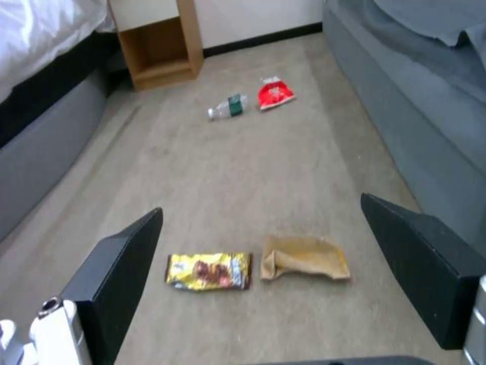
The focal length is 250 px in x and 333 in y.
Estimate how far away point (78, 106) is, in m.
1.180
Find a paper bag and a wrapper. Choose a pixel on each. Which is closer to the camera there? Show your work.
Paper bag: at (304, 258), depth ≈ 51.2 cm
Wrapper: at (208, 270), depth ≈ 57.2 cm
Comparison: 51.2 < 57.2
Answer: paper bag
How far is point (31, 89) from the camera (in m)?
0.943
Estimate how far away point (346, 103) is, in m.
0.975
